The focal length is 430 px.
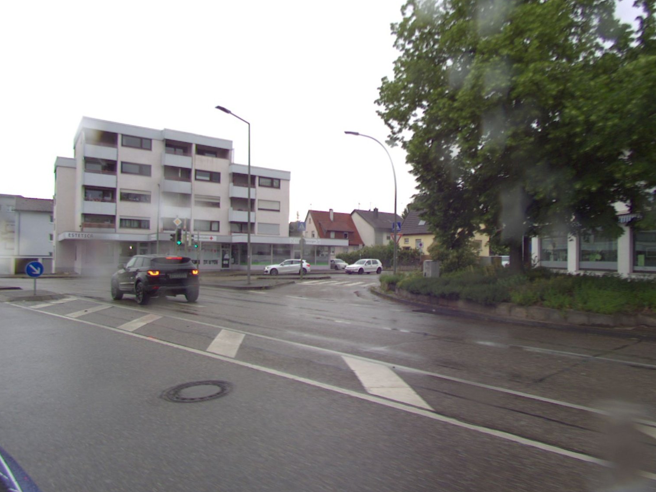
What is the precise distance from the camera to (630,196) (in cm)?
1038

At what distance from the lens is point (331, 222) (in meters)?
80.0

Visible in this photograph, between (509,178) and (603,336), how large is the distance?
5998mm

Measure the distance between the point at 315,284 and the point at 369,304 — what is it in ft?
37.5

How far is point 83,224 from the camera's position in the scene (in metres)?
44.1

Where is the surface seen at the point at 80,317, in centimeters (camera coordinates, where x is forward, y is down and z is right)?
(1132, 175, -627)

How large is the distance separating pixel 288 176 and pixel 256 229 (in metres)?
7.96

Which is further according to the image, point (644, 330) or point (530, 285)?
point (530, 285)

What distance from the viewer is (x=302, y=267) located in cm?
4035

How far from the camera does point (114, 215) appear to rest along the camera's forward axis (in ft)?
150

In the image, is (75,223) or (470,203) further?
(75,223)

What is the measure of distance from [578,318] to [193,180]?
148ft

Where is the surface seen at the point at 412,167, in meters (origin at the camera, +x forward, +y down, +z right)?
(14.53, -2.57, 2.88)

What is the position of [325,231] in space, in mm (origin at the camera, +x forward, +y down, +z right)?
(76364, -2392, -296)

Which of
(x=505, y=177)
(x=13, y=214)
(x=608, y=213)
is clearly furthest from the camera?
(x=13, y=214)

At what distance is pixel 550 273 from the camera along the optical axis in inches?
523

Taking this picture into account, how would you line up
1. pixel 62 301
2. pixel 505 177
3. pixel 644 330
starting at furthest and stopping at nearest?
pixel 62 301 > pixel 505 177 > pixel 644 330

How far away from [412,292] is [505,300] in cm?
438

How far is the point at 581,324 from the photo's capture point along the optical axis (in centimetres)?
984

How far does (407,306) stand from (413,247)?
1700 inches

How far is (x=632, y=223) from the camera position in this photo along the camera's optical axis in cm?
1098

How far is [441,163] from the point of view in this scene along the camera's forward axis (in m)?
13.4

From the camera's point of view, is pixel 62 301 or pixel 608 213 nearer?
pixel 608 213
